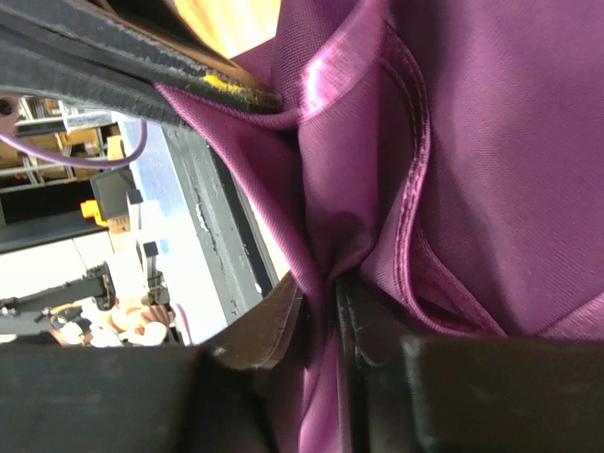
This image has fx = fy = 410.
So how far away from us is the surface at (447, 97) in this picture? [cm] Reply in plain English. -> In this image, the depth of the surface at (447, 97) is roughly 9.7 centimeters.
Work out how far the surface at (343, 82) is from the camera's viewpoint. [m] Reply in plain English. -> Looking through the camera, the surface at (343, 82) is about 0.089 meters away.
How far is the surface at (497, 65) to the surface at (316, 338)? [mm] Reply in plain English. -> Straight-line distance, the surface at (497, 65) to the surface at (316, 338): 83 millimeters.
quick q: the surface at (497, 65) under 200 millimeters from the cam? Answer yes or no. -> yes
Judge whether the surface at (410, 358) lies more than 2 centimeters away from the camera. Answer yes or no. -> yes
